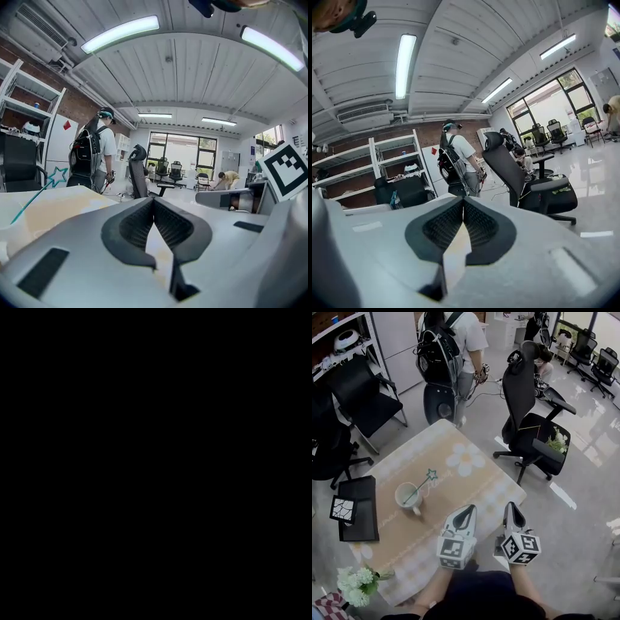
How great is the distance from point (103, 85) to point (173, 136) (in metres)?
3.530

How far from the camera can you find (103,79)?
5.871 ft

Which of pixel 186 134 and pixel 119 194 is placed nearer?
pixel 119 194

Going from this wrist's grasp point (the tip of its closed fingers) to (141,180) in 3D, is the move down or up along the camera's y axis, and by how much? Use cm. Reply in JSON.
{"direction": "down", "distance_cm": 23.5}

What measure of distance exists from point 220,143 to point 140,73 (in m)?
4.295

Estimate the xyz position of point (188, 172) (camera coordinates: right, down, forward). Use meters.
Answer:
(1.456, 0.788, 3.730)

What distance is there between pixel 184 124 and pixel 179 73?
2615 mm

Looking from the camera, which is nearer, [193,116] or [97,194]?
[97,194]

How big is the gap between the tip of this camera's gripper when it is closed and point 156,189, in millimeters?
3272

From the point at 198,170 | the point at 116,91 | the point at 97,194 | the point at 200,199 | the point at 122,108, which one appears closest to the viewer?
the point at 200,199

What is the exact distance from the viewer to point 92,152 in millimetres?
755

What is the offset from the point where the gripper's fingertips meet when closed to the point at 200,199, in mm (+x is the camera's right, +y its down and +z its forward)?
(79, 31, 34)

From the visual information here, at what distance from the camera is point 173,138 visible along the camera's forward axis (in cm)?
435.1

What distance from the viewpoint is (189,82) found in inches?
66.74

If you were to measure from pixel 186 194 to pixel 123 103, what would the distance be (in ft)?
12.695

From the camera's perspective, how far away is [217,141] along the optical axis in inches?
152.07

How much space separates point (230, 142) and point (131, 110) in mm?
4765

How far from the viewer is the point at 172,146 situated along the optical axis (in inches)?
170.33

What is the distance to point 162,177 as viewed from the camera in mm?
4024

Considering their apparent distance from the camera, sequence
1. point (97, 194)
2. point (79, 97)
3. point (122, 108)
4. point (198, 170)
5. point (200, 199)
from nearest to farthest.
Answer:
1. point (200, 199)
2. point (97, 194)
3. point (79, 97)
4. point (122, 108)
5. point (198, 170)

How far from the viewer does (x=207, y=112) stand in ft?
8.849

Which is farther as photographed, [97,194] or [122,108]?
[122,108]

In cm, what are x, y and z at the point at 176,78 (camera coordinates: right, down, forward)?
(49.7, -168.5, 165.7)

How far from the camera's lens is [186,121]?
3643mm

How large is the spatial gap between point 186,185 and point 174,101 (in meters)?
3.314

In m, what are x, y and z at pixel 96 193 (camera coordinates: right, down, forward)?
(-0.301, 0.209, 0.409)

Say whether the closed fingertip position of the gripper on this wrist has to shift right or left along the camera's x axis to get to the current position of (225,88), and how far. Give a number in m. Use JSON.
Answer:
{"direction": "right", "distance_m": 1.664}
